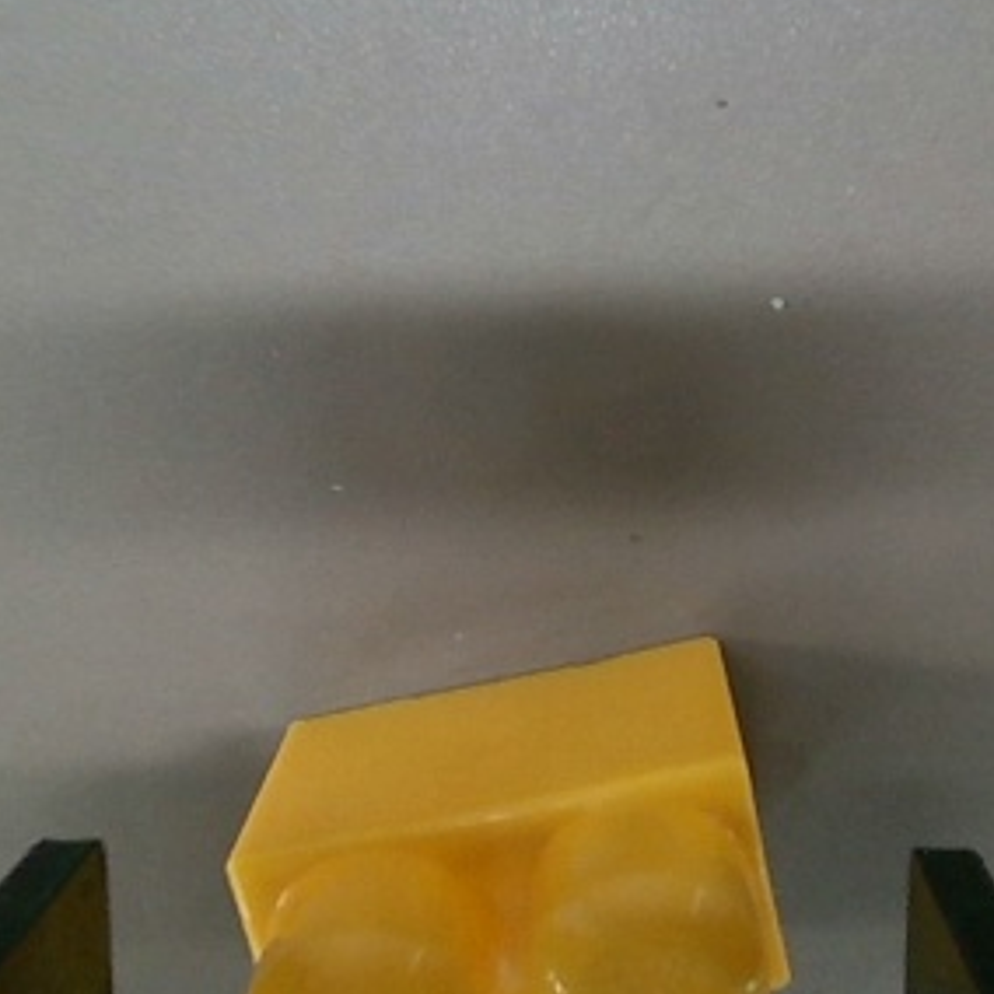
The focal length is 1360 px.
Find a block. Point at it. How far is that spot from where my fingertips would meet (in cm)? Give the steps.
Where the fingertips would meet: pixel (513, 878), depth ≈ 16.4 cm
Block: pixel (505, 859), depth ≈ 15.7 cm
Ahead = object depth - fingertip depth = 15.7 - 16.4 = -0.7 cm
Right of the fingertips ≈ -0.1 cm
Down from the fingertips ≈ -0.5 cm
Total distance = √(ahead² + right² + down²) = √((-0.7)² + (-0.1)² + (-0.5)²) = 0.9 cm
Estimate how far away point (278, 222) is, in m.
0.179
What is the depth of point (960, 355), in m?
0.184
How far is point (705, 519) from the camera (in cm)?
18.8
